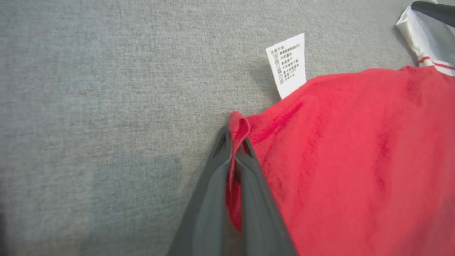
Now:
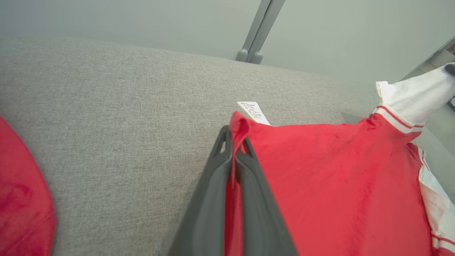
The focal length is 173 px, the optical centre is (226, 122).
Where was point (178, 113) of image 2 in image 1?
[189, 28]
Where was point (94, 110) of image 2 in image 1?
[38, 20]
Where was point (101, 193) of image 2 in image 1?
[68, 172]
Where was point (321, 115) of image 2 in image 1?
[396, 45]
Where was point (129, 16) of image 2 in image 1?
out of view
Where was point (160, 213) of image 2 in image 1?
[171, 199]
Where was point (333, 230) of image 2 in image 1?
[393, 205]
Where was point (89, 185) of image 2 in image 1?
[44, 158]
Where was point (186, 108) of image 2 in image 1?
[202, 18]
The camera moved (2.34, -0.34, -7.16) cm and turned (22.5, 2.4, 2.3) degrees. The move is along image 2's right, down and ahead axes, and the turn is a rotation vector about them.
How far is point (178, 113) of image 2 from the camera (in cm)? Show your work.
Same point in image 1: (189, 28)
Lens distortion: small
Without the rotation = (189, 28) rotated by (-22.5, -2.4, -2.3) degrees = (184, 105)
Disparity in y = 105 - 113 = -8 px, too small to triangulate
Depth by eye ~ 19.5 cm
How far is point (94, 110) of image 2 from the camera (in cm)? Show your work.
Same point in image 1: (38, 20)
Lens distortion: too large to triangulate
Depth by eye ~ 16.7 cm
